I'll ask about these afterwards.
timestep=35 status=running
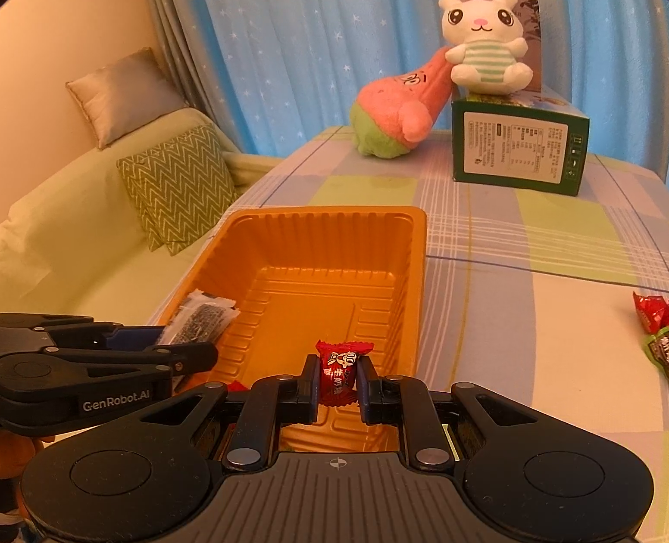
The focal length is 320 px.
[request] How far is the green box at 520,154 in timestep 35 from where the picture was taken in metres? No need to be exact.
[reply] 0.38
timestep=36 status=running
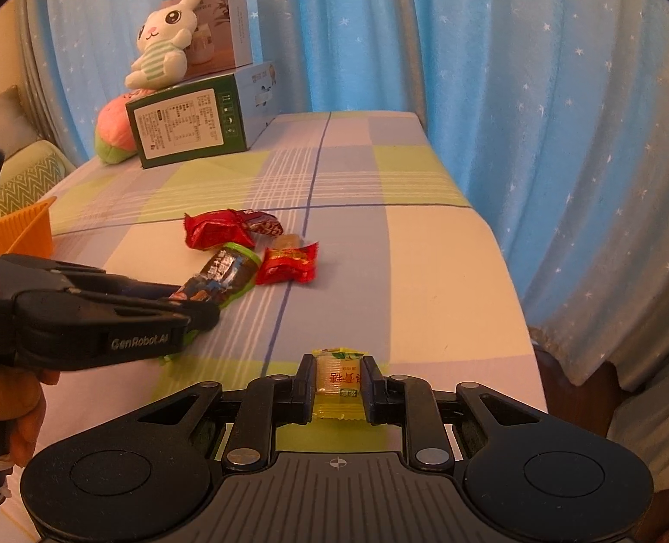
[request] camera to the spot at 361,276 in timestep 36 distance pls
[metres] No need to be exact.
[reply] 0.24
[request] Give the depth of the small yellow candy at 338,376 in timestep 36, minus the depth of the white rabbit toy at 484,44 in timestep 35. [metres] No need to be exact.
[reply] -0.20
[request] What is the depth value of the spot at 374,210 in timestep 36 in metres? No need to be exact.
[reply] 0.31
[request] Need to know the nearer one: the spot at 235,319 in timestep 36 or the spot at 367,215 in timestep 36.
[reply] spot at 235,319 in timestep 36
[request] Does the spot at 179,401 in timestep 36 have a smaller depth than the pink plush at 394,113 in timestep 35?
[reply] Yes
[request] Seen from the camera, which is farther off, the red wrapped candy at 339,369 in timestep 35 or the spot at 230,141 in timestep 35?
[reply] spot at 230,141 in timestep 35
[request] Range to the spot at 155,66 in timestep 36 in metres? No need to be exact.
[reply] 0.38
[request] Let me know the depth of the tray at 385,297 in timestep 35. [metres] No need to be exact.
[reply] 0.31
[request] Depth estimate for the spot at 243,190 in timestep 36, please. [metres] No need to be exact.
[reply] 0.36
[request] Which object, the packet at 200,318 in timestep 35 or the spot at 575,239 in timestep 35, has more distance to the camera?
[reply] spot at 575,239 in timestep 35
